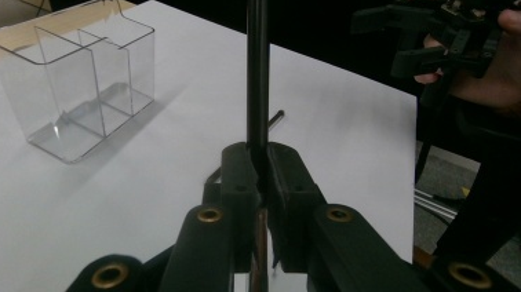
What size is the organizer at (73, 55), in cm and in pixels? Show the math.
Actual span ≈ 13.5 cm
Edges: (11, 106), (154, 44)
Span in the image = √((154 − 11)² + (106 − 44)²) = 156 px
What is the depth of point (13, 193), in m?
0.24
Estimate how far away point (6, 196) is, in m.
0.23
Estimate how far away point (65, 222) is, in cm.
22.7
